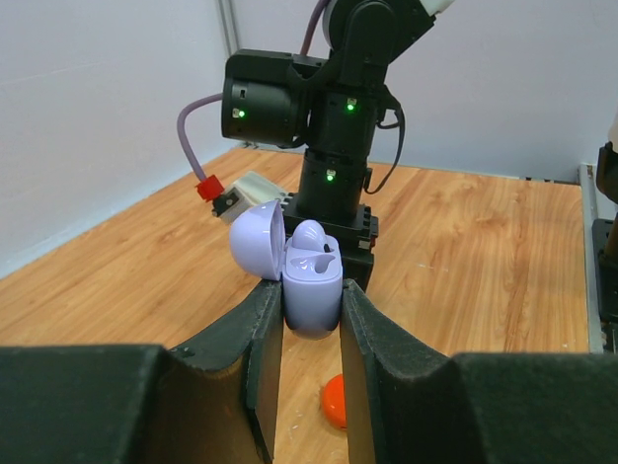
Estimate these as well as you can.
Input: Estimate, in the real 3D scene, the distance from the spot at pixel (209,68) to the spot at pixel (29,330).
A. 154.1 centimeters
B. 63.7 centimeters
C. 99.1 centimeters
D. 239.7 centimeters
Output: B
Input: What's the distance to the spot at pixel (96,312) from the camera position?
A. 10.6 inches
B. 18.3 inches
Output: B
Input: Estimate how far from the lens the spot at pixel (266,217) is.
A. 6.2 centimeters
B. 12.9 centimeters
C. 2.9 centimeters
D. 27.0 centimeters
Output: B
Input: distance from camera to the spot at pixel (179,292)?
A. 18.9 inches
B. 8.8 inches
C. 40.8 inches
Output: A
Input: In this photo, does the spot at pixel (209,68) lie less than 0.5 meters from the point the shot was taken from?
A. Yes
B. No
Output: B
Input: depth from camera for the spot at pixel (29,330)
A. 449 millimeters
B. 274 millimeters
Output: A
